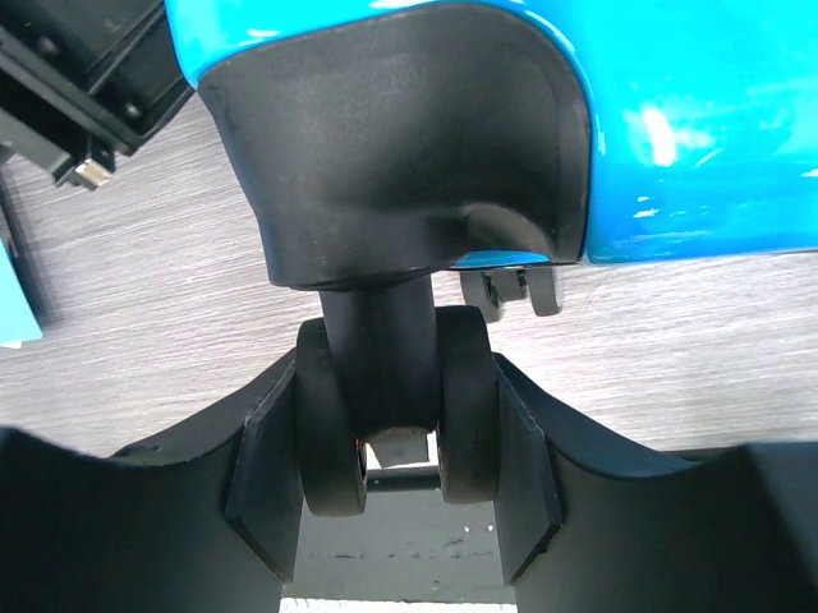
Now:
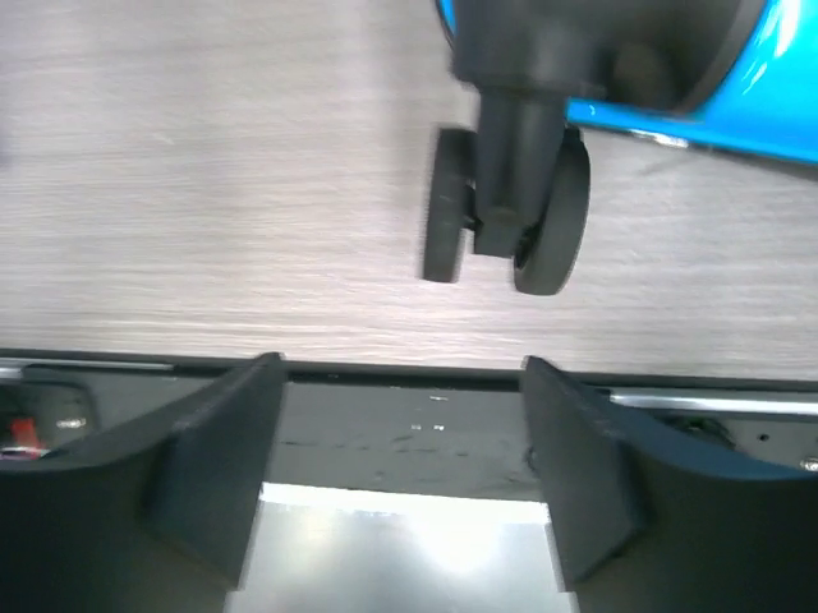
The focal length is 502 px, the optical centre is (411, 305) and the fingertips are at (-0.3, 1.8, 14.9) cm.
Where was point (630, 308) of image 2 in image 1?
[671, 378]
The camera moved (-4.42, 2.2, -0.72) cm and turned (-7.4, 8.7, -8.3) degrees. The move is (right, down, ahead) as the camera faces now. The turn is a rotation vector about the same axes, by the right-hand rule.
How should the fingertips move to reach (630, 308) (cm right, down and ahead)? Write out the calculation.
In image 1: (671, 378)
Lens distortion: small
With the camera's turn undone = (671, 378) rotated by (7.4, -8.7, 8.3) degrees = (571, 339)
Disparity in x = 571 - 630 = -59 px
Pixels from centre = 571 - 411 = 160 px
Depth = (focal length * move right - pixels from centre * move ahead) / disparity = (502 * (-4.42) - 160 * (-0.72)) / (-59) = (-2218.84 - (-115.2)) / (-59) = -2103.64 / (-59) = 35.7 cm
Right of the camera ≈ 15.7 cm
Down from the camera ≈ 0.2 cm
From the fingertips = (right, down, depth) - fingertips = (15.7, 0.2, 35.7) - (-0.3, 1.8, 14.9) = (16.0, -1.6, 20.8) cm
Is that point where the fingertips would close? no
